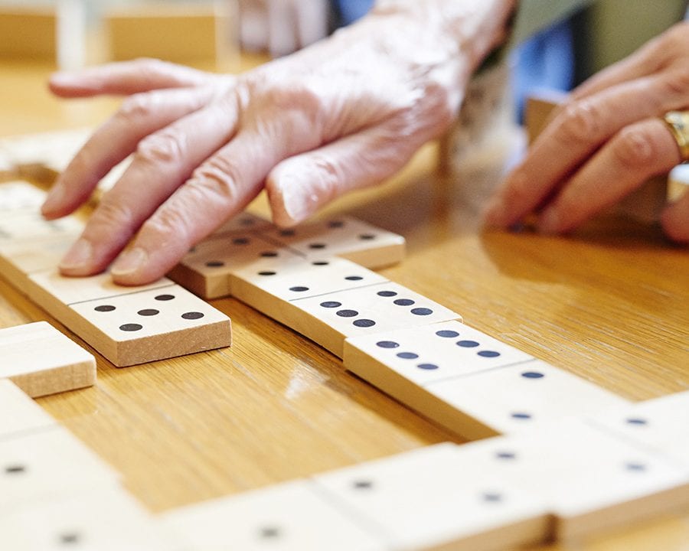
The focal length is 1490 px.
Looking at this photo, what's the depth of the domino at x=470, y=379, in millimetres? 432mm from the camera.
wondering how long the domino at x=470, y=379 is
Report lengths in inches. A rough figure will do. I make the domino at x=470, y=379 about 3in.
